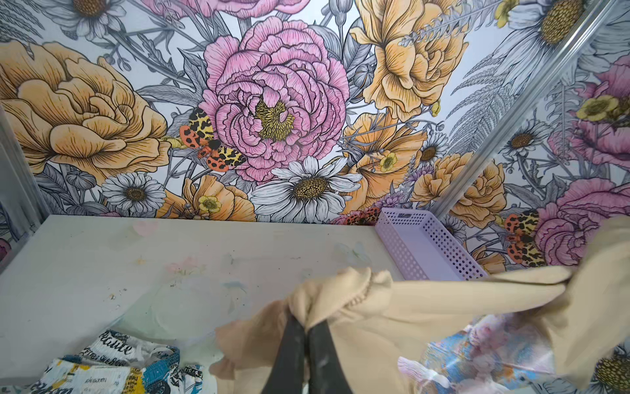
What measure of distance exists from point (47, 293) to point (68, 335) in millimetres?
92

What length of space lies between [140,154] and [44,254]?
25.2 cm

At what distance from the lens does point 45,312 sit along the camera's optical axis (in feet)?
1.231

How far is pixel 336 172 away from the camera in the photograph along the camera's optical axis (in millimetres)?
661

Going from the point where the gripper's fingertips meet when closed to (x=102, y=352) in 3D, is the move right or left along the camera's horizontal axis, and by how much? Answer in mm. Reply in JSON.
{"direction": "left", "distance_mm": 307}

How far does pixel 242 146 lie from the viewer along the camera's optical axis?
53.9cm

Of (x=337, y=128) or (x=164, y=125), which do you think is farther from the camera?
(x=337, y=128)

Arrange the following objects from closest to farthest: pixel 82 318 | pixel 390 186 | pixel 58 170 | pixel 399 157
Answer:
pixel 82 318, pixel 58 170, pixel 399 157, pixel 390 186

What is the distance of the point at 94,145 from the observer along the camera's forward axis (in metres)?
0.457

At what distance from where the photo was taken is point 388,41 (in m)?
0.486

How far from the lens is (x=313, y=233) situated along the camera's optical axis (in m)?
0.710

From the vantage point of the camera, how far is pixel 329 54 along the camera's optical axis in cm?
47.0

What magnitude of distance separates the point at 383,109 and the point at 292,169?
28.4 centimetres

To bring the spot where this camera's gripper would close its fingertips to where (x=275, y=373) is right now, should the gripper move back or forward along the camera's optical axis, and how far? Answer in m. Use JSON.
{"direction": "back", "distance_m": 0.032}

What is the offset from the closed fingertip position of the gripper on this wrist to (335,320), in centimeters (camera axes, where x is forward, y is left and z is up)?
(0.4, -1.3, -0.3)

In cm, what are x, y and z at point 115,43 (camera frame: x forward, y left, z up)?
(37.5, 32.5, 23.3)

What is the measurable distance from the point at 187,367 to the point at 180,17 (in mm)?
551

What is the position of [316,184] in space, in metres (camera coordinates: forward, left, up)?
(0.669, -0.028, 0.017)

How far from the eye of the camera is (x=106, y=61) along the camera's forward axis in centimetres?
38.4

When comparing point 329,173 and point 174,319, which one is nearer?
point 174,319

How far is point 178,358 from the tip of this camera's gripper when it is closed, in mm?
393

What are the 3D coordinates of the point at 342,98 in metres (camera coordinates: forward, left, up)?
(0.534, -0.085, 0.206)

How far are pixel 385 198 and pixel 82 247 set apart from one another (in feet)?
2.708

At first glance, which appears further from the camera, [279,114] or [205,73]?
[279,114]

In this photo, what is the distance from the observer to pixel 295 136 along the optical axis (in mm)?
558

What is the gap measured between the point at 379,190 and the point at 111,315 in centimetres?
72.9

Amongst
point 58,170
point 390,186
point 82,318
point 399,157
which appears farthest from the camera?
point 390,186
